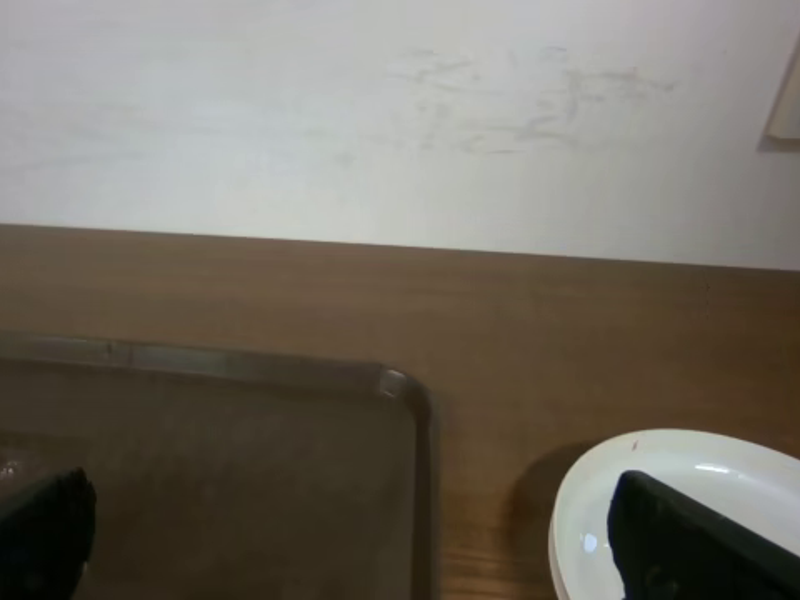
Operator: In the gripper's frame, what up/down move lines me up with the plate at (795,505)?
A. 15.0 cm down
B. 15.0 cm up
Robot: A
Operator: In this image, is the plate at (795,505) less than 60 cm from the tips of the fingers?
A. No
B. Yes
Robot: B
